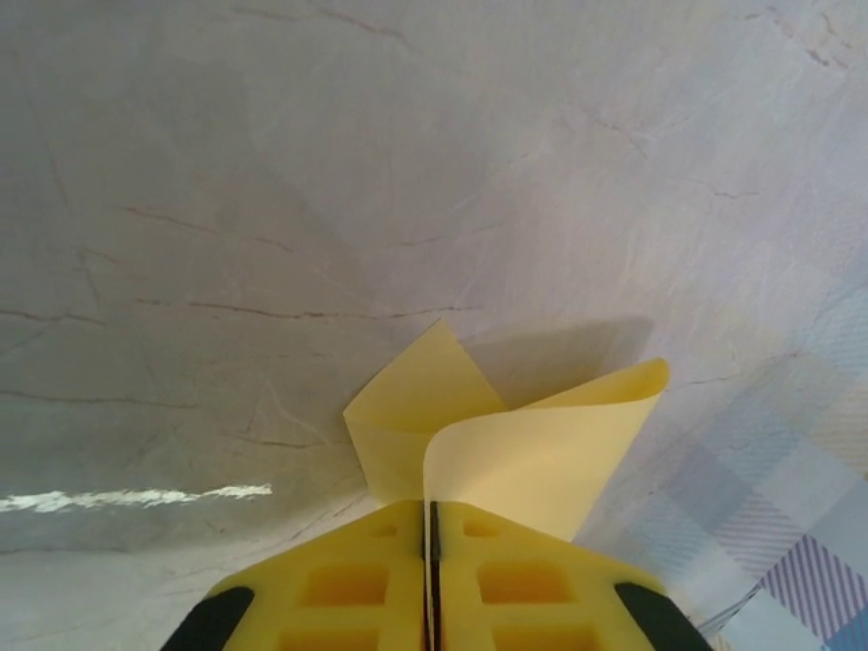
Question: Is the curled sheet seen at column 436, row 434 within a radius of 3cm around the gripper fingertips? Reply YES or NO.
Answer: YES

